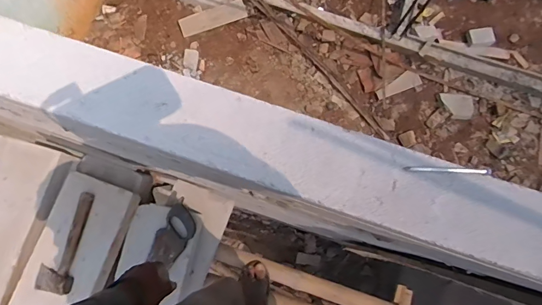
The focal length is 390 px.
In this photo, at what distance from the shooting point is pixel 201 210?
1254 mm

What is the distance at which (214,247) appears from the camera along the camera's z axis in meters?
1.29

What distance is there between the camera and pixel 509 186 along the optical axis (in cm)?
34.4

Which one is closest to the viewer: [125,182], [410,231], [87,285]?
[410,231]

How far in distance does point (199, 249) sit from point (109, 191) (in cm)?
33.3

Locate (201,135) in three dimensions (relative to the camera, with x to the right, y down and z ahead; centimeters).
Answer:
(-6.3, -1.6, 35.5)

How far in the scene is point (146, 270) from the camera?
1.962ft

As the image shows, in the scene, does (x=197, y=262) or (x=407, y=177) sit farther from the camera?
(x=197, y=262)

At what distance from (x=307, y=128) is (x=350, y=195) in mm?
71

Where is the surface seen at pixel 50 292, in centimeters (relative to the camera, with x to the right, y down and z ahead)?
(-60.7, 38.5, 107.4)

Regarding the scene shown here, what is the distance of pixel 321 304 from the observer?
1.32 meters

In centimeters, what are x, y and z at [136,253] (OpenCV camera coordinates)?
(-41.4, 31.0, 119.8)

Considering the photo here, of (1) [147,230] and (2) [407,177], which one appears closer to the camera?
(2) [407,177]

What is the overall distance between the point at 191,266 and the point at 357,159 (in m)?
0.99

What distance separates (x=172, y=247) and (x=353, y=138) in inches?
36.82

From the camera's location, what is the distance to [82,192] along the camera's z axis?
44.02 inches

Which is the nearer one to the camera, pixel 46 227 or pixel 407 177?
pixel 407 177

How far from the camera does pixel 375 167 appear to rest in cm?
34.8

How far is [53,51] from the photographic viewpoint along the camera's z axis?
0.37m

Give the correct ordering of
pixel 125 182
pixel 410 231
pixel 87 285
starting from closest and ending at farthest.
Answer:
pixel 410 231 < pixel 87 285 < pixel 125 182

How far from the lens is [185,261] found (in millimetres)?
1171

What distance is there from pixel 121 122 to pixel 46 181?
3.084 ft

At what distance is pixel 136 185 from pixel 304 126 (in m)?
0.96
